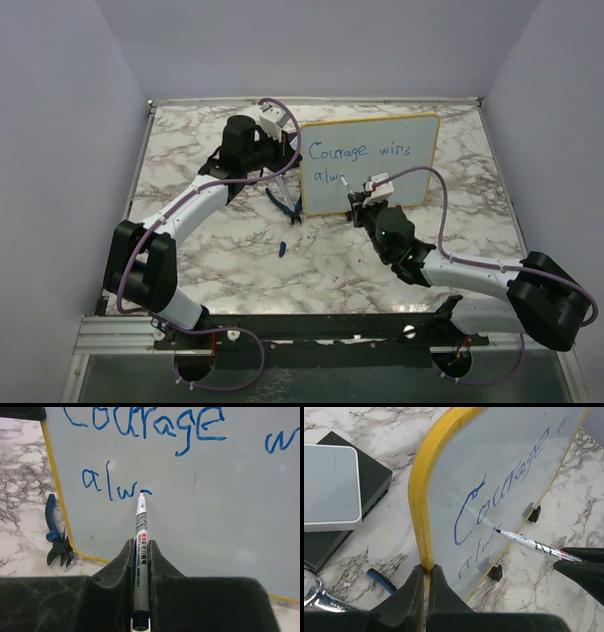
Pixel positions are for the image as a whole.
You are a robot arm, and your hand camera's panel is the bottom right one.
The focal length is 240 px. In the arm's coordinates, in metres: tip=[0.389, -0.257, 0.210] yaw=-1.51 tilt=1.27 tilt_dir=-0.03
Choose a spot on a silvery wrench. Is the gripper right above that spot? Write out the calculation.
Silvery wrench: pixel (309, 596)
Where the gripper would land: (429, 571)
Error right in the image ≈ -0.107 m
Error up in the image ≈ 0.007 m (as if seen from straight overhead; perspective puts the point's pixel below the landing spot)
Image right, in the arm's axes = (cos(yaw), sin(yaw)) = (cos(-1.51), sin(-1.51)) = (0.061, -0.998)
Image up, in the arm's axes = (-sin(yaw), cos(yaw)) = (0.998, 0.061)
Move = error right × image right + error up × image up = -0.107 × (0.061, -0.998) + 0.007 × (0.998, 0.061) = (0.000, 0.107) m
Goal = tip + move = (0.389, -0.257) + (0.000, 0.107) = (0.389, -0.150) m
Length of the move = √(0.000² + 0.107²) = 0.107 m
Lined up (within 0.02 m)? 0.107 ≥ 0.02, so no
